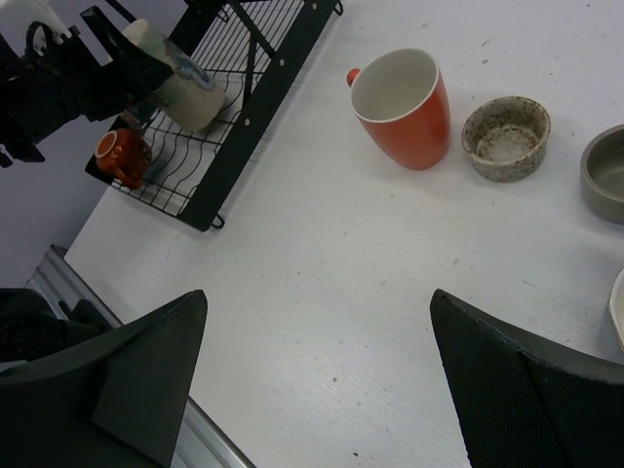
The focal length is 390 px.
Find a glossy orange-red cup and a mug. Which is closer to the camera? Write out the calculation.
Glossy orange-red cup: at (400, 101), depth ≈ 37.8 cm
Mug: at (122, 151), depth ≈ 58.2 cm
Depths: 37.8 < 58.2
Closer: glossy orange-red cup
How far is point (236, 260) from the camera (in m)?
0.49
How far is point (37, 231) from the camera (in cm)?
69.2
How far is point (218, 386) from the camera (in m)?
0.43
